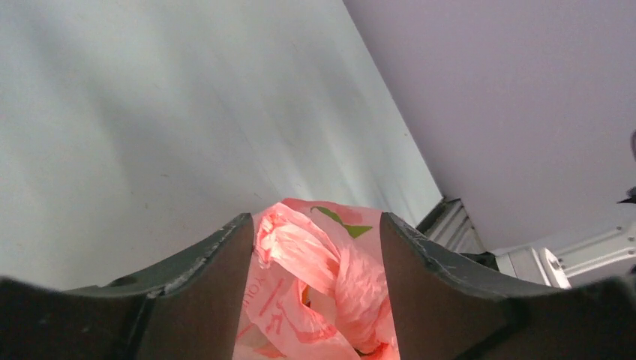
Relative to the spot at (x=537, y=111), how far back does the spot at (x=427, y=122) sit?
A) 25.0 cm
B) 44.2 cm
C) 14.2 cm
C)
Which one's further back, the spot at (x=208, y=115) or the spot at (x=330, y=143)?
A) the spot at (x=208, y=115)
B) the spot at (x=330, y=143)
B)
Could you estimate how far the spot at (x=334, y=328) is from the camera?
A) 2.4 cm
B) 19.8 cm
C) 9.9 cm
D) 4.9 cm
B)
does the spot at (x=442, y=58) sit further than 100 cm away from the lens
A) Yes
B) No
B)
